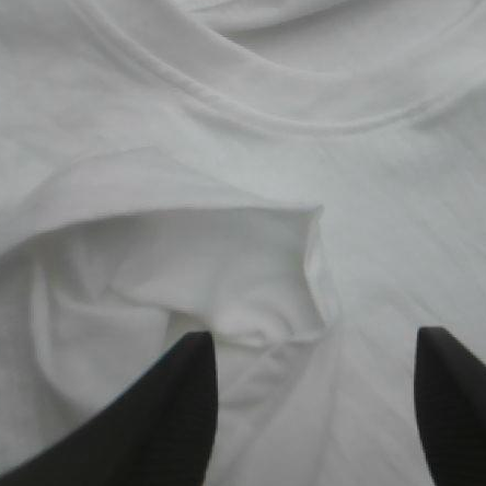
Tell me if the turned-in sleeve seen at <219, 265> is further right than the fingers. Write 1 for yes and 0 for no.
0
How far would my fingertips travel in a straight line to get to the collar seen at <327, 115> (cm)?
12.4
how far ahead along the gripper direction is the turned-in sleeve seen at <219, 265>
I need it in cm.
8.8
